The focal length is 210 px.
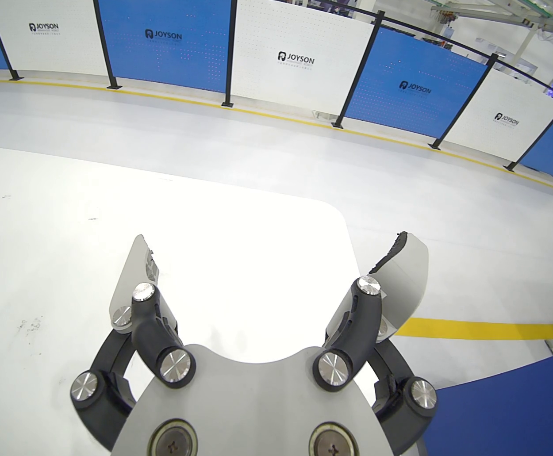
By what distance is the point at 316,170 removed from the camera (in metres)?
1.825

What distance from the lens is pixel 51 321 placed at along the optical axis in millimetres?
212

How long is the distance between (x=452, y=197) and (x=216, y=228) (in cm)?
246.3

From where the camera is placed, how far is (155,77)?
2.199m

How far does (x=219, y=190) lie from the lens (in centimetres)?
41.2

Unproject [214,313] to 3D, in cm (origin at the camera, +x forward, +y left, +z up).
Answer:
(25.8, 8.0, -10.7)

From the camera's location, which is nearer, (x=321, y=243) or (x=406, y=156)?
(x=321, y=243)

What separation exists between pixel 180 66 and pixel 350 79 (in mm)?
1843

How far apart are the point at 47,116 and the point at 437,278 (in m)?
3.275

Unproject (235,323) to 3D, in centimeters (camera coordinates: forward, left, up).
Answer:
(25.5, 5.4, -11.7)

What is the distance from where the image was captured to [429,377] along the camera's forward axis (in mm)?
986

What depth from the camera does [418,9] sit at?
2364mm

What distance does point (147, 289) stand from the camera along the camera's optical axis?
0.083m

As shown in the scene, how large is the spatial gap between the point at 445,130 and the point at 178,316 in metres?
3.538

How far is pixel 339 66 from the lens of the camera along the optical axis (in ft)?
7.114

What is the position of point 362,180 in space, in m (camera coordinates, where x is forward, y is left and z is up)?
(1.874, -0.714, 0.400)

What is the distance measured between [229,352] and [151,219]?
0.238 m

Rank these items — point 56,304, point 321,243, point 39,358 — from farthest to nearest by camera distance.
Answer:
point 321,243 → point 56,304 → point 39,358

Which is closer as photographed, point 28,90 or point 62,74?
point 28,90

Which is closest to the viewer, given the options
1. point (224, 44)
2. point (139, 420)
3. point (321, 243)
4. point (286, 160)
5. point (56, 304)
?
point (139, 420)

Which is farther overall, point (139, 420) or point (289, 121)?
point (289, 121)

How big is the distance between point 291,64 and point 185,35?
1106mm

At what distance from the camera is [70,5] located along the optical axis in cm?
166.0
